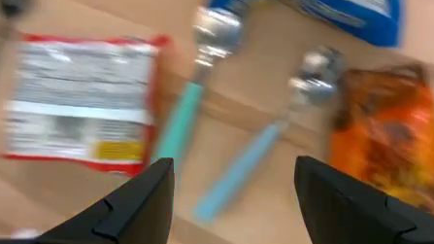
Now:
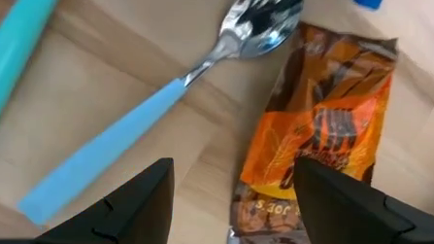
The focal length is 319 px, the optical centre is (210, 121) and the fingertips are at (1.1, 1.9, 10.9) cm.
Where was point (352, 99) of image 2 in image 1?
[399, 111]
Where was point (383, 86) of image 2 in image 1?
[422, 96]
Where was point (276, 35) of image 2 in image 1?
[330, 83]
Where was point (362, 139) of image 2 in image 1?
[423, 140]
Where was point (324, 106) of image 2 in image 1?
[377, 120]
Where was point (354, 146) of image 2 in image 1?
[417, 146]
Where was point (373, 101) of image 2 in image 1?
[417, 109]
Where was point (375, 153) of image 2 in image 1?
out of view
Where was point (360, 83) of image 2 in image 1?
[398, 98]
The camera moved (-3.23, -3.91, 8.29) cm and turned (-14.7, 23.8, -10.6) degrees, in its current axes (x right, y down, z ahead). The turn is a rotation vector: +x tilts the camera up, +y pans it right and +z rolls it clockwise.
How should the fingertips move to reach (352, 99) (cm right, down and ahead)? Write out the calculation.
Same point in image 1: (399, 111)
Lens distortion: small
With the camera's turn undone = (399, 111) rotated by (14.7, -23.8, 10.6) degrees = (257, 53)
Parallax in x = 257 - 352 = -95 px
Pixels from centre = 257 - 210 = 47 px
Depth = (focal length * move right - pixels from centre * move ahead) / parallax = (319 * (-3.23) - 47 * 8.29) / (-95) = (-1030.37 - 389.63) / (-95) = -1420 / (-95) = 14.9 cm
Right of the camera = (x - centre x) * depth / focal length = (352 - 210) * 14.9 / 319 = 6.6 cm
Down from the camera = (y - centre y) * depth / focal length = (99 - 121) * 14.9 / 319 = -1.0 cm
Offset = (right, down, depth) - fingertips = (6.6, -1.0, 14.9) - (1.1, 1.9, 10.9) = (5.5, -2.9, 4.0) cm
Between the fingers? no
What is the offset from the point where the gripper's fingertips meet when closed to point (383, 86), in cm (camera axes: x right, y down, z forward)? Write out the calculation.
Same point in image 1: (422, 96)
Lens distortion: small
With the camera's turn undone = (422, 96) rotated by (14.7, -23.8, 10.6) degrees = (277, 45)
Parallax in x = 277 - 383 = -106 px
Pixels from centre = 277 - 210 = 67 px
Depth = (focal length * move right - pixels from centre * move ahead) / parallax = (319 * (-3.23) - 67 * 8.29) / (-106) = (-1030.37 - 555.43) / (-106) = -1585.8 / (-106) = 15.0 cm
Right of the camera = (x - centre x) * depth / focal length = (383 - 210) * 15.0 / 319 = 8.1 cm
Down from the camera = (y - centre y) * depth / focal length = (86 - 121) * 15.0 / 319 = -1.6 cm
Offset = (right, down, depth) - fingertips = (8.1, -1.6, 15.0) - (1.1, 1.9, 10.9) = (7.0, -3.5, 4.1) cm
Between the fingers? no
